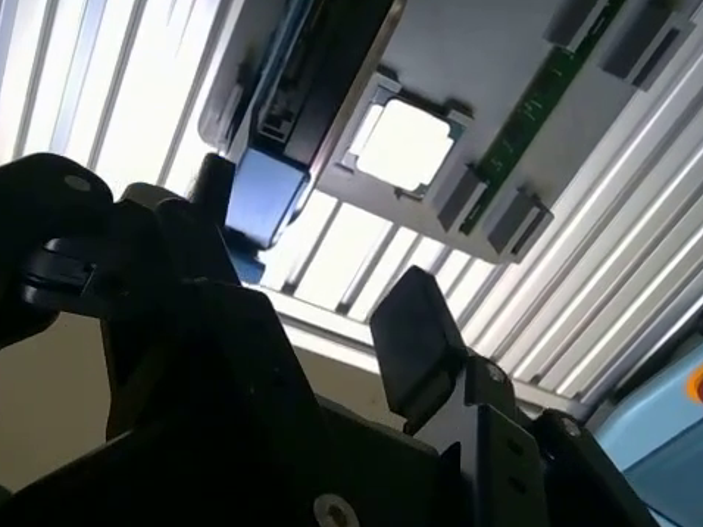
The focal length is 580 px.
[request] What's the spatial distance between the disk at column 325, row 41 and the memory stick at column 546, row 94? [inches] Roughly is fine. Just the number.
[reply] 7
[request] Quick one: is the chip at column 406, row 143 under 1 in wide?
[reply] No.
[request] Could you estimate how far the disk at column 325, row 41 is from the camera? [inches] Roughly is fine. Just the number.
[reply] 6
